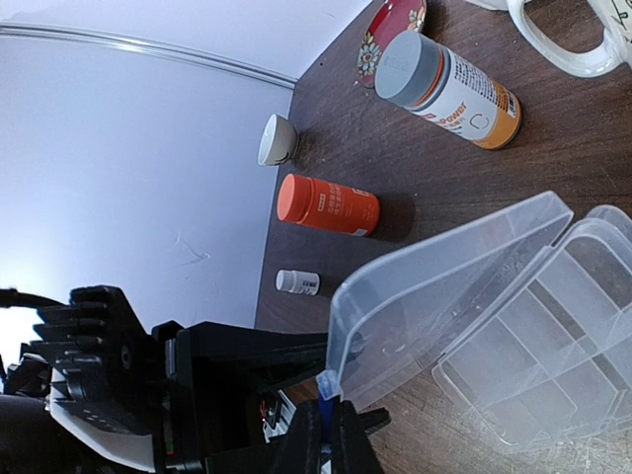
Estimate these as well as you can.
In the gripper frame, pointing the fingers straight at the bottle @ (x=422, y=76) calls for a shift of 6 cm to the right and 10 cm up.
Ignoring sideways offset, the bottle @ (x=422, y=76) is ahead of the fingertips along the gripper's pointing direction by 14 cm.
